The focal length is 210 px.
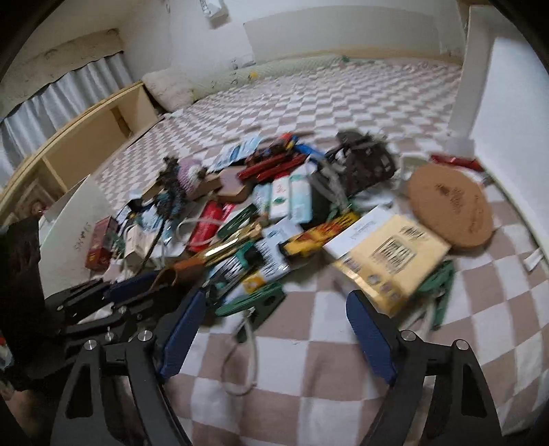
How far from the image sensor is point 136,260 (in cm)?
20.5

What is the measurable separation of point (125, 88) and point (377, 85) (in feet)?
3.75

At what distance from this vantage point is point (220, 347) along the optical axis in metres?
0.14

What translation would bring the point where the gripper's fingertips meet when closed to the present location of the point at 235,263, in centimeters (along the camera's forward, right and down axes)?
(3.8, -3.4, -1.5)

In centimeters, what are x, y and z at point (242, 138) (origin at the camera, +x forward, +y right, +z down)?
(41.5, -7.3, -20.9)

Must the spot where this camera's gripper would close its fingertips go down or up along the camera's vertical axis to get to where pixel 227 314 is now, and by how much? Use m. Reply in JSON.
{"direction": "down", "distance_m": 0.019}

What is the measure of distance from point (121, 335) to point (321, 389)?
0.414 feet

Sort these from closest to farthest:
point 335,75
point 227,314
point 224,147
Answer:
1. point 227,314
2. point 224,147
3. point 335,75

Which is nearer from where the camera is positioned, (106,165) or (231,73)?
(106,165)

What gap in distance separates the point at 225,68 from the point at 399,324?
144.9 cm

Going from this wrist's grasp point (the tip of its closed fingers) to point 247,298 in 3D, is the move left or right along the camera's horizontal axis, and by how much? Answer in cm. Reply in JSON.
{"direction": "left", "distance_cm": 2.2}

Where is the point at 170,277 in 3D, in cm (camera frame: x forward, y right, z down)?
(15.3, -8.6, 3.3)

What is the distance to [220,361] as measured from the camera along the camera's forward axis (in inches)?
5.14

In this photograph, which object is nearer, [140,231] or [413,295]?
[413,295]

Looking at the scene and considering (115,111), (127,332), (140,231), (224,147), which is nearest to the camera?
(127,332)

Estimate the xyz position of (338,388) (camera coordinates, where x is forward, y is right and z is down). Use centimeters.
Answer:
(9.9, 3.7, 9.1)

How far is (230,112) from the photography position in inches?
24.50

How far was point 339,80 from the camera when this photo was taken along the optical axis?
0.58 m

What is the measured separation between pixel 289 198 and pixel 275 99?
0.51 metres

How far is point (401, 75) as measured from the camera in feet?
1.71

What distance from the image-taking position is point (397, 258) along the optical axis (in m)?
0.12

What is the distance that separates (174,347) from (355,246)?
0.13 m

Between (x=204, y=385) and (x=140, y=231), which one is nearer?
(x=204, y=385)

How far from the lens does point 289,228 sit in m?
0.19

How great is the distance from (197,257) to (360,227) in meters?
0.14

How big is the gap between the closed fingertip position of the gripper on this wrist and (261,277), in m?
0.04

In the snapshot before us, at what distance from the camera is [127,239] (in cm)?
21.9
